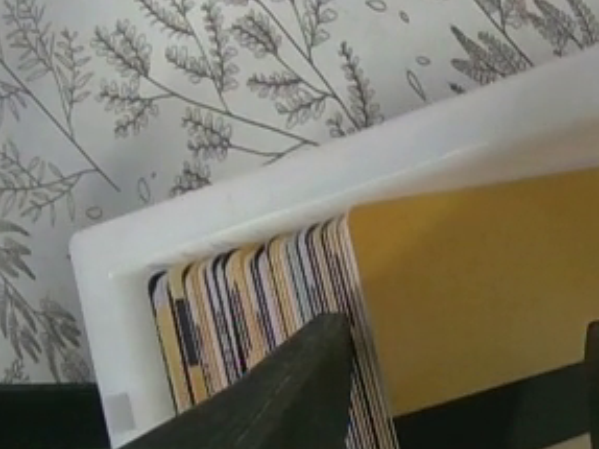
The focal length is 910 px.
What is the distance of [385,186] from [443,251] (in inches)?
0.57

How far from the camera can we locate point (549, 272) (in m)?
0.14

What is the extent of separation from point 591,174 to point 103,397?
100 mm

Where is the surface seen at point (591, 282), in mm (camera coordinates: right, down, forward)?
(48, 10, 143)

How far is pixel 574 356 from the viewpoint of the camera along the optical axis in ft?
0.47

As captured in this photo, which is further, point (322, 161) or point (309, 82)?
point (309, 82)

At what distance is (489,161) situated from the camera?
143mm

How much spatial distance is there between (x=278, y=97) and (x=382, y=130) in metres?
0.10

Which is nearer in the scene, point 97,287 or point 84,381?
point 97,287

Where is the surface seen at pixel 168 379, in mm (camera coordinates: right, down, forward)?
(-23, 28, 174)

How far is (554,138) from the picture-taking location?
138 millimetres

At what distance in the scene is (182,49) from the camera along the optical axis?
267mm

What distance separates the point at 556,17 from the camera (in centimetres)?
20.3

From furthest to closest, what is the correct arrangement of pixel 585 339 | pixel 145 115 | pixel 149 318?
pixel 145 115 → pixel 149 318 → pixel 585 339

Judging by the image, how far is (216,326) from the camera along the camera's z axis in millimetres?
168

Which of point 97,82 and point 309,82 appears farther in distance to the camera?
point 97,82

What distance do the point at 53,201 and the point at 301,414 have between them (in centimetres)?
20.6

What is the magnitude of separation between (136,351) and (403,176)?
6.2 cm

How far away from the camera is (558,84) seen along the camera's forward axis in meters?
0.14

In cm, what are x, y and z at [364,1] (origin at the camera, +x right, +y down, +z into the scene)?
(1.7, -5.7, 23.3)

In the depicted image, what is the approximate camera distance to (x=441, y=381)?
0.15 metres

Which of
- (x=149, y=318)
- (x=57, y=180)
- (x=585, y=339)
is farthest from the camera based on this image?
(x=57, y=180)
